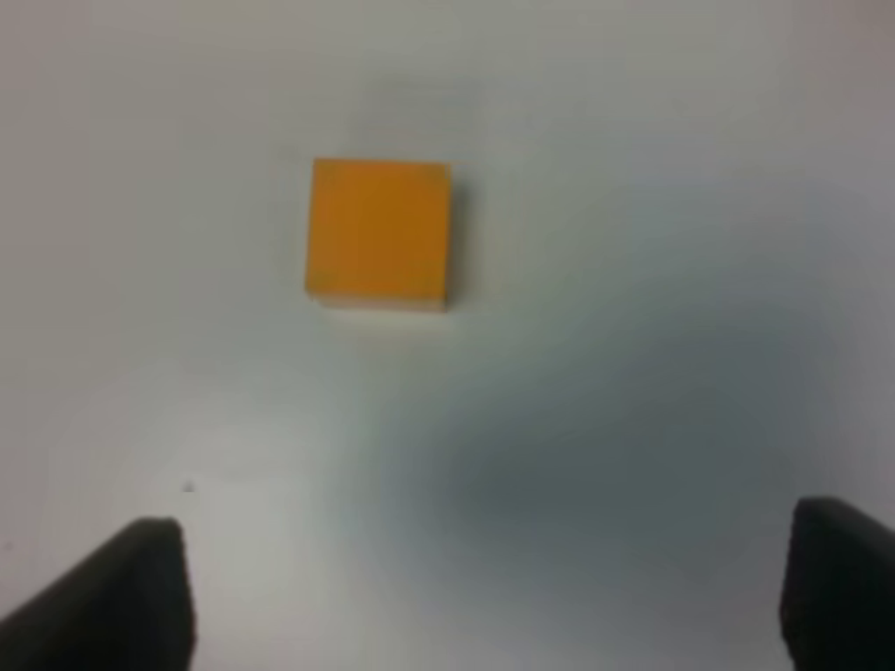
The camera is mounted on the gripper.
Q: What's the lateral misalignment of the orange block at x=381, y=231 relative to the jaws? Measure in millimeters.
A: left by 19 mm
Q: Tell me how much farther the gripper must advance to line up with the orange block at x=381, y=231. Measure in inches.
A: 5.8 in
